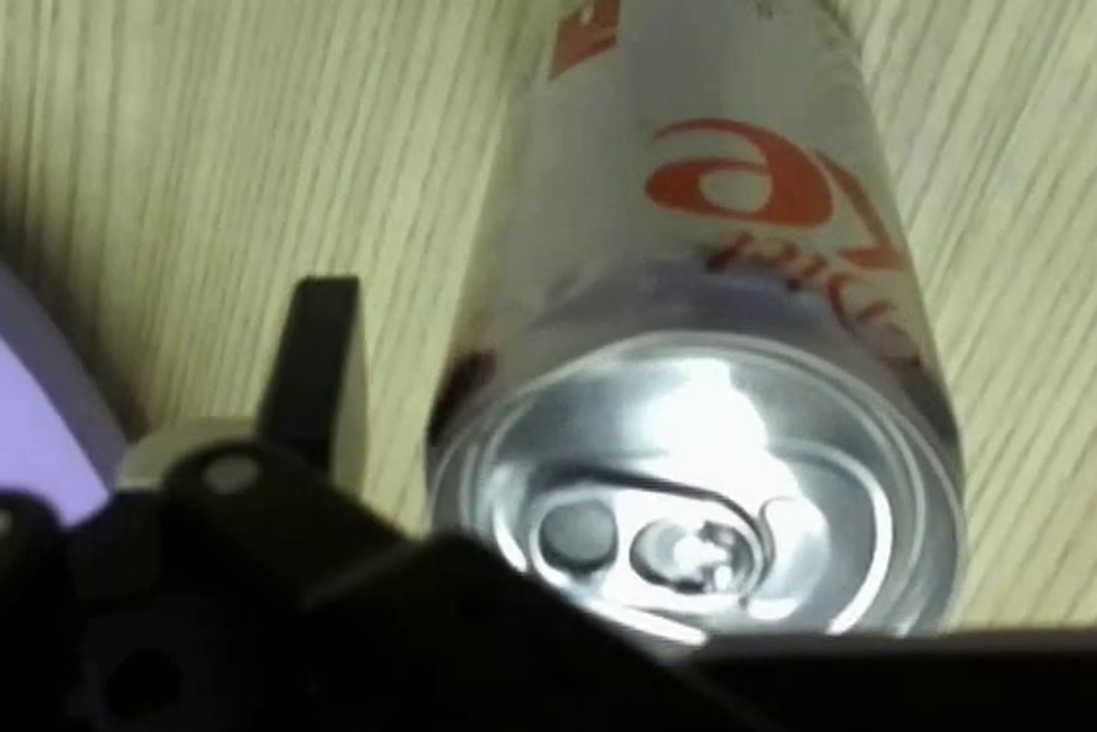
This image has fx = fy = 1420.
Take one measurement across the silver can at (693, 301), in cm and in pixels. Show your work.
True size ≈ 5.0 cm
Edges: (460, 316), (916, 287)
Size in the image = √((916 − 460)² + (316 − 287)²) = 457 px
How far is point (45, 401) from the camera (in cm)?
24.5
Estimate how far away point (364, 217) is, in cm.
25.5
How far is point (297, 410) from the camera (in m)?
0.127
